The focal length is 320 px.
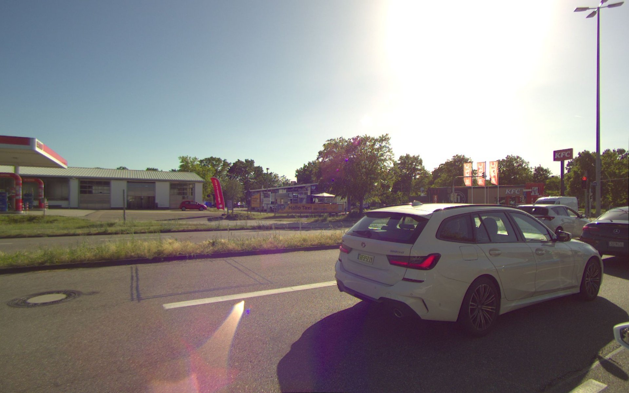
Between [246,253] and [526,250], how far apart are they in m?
6.45

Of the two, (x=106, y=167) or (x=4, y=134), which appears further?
(x=106, y=167)

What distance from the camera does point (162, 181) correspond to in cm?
5208

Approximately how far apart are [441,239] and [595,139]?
2557cm

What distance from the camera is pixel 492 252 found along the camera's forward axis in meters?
3.80

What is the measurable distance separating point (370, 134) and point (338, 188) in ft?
21.4

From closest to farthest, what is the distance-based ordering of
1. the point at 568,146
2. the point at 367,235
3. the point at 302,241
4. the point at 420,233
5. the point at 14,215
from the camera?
the point at 420,233, the point at 367,235, the point at 302,241, the point at 14,215, the point at 568,146

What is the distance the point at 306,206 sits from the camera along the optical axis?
35.6 metres

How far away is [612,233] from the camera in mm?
7688

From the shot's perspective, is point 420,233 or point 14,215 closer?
point 420,233

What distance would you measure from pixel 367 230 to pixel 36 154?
38397mm

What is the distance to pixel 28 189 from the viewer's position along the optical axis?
1388 inches

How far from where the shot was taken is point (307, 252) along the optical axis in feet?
29.2

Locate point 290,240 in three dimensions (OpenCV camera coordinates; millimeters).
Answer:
(-797, 1222, 9746)

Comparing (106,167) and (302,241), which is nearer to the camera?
(302,241)

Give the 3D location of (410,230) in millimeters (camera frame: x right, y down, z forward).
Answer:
(1038, 336, 3584)

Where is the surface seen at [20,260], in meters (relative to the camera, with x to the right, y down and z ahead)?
(-6.02, 1.20, 6.55)

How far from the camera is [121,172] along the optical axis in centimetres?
5108

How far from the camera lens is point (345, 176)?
33881mm

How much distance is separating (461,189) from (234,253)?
76824 mm

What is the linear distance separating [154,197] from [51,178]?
1303cm

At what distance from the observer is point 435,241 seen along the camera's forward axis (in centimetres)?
352

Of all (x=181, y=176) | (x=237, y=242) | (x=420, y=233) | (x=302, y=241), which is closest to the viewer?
(x=420, y=233)
